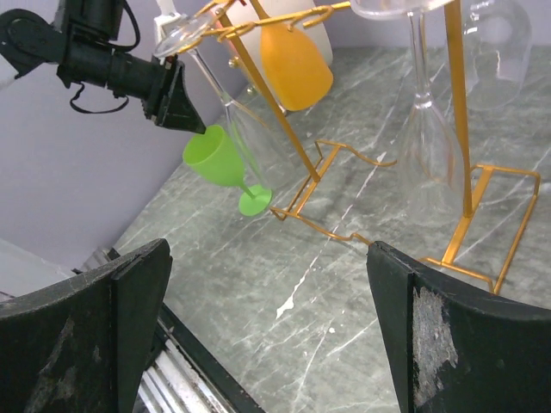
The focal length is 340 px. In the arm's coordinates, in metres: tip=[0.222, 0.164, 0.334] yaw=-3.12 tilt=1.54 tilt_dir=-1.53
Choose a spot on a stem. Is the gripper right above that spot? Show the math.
Stem: pixel (416, 29)
Where the gripper would land: (414, 375)
Gap right in the image ≈ 0.090 m
Gap up in the image ≈ 0.133 m
Image right, in the arm's axes = (cos(yaw), sin(yaw)) = (cos(-3.12), sin(-3.12)) = (-1.000, -0.022)
Image up, in the arm's axes = (-sin(yaw), cos(yaw)) = (0.022, -1.000)
Move = gap right × image right + gap up × image up = 0.090 × (-1.000, -0.022) + 0.133 × (0.022, -1.000) = (-0.087, -0.135) m
New position = tip + move = (0.222, 0.164) + (-0.087, -0.135) = (0.135, 0.029) m
Distance to move = √((-0.087)² + (-0.135)²) = 0.161 m
Lined up (within 0.02 m)? 0.161 ≥ 0.02, so no
